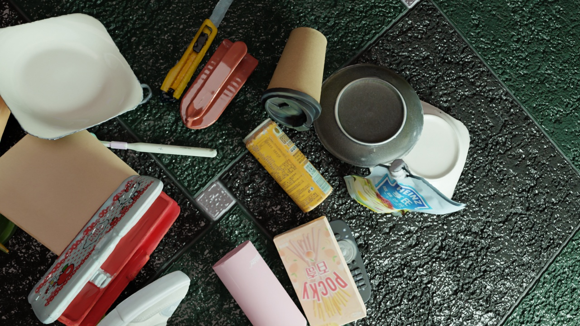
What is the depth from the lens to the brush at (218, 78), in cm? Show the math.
Edges: (245, 44), (187, 127)
Real span parallel to the image plane ≈ 15.0 cm
Span in the image = √((245 - 187)² + (127 - 44)²) = 101 px
Focal length ≈ 420 px
Depth = focal length · real span / span in the image = 420 · 15.0 / 101 = 62.4 cm
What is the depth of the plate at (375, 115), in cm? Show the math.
Edges: (313, 123), (423, 123)
Real span parallel to the image plane ≈ 17.5 cm
Span in the image = 423 - 313 = 110 px
Depth = focal length · real span / span in the image = 420 · 17.5 / 110 = 66.8 cm
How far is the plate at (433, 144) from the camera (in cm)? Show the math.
Edges: (421, 101), (450, 198)
Real span parallel to the image plane ≈ 16.7 cm
Span in the image = √((450 - 421)² + (198 - 101)²) = 101 px
Depth = focal length · real span / span in the image = 420 · 16.7 / 101 = 69.4 cm
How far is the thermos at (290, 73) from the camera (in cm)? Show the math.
Edges: (321, 33), (280, 124)
Real span parallel to the image plane ≈ 15.3 cm
Span in the image = √((321 - 280)² + (124 - 33)²) = 100 px
Depth = focal length · real span / span in the image = 420 · 15.3 / 100 = 64.3 cm
